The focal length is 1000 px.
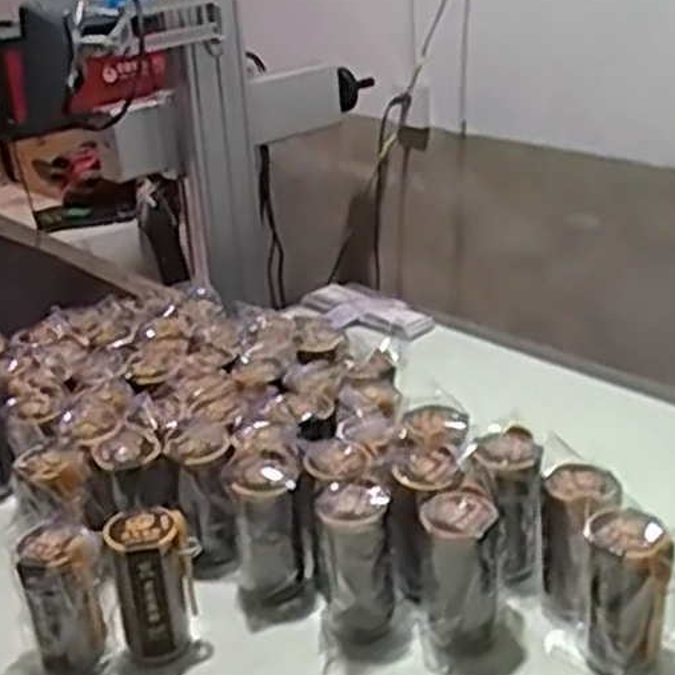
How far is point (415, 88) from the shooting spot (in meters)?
1.865

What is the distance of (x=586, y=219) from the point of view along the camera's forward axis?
1.829 m

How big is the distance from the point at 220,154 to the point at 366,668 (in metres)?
1.110

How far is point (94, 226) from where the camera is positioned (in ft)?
7.557

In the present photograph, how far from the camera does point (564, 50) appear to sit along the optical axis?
5.953ft

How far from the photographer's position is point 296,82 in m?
1.796

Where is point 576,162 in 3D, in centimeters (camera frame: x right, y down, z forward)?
(43.0, -31.7, 179.3)

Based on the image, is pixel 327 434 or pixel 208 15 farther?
pixel 208 15

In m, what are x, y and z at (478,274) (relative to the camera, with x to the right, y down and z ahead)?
(0.285, -0.130, 2.031)

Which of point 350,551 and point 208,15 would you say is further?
point 208,15

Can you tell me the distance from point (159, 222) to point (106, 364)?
1.093 meters

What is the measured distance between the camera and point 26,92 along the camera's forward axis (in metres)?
1.447

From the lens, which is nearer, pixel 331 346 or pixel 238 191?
pixel 331 346

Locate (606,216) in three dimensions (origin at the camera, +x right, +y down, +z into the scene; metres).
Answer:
(0.482, -0.218, 1.799)

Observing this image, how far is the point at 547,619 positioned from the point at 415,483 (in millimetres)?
176

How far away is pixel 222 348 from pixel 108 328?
7.02 inches

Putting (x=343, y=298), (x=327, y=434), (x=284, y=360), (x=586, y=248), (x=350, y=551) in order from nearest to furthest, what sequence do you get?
(x=350, y=551) → (x=327, y=434) → (x=284, y=360) → (x=343, y=298) → (x=586, y=248)

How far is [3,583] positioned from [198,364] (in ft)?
1.058

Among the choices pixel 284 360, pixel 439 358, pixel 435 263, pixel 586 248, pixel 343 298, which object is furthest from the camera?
pixel 435 263

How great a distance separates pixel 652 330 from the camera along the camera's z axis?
179.4 centimetres

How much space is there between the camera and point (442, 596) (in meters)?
0.899

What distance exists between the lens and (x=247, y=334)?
1.254 m

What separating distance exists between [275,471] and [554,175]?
41.49 inches
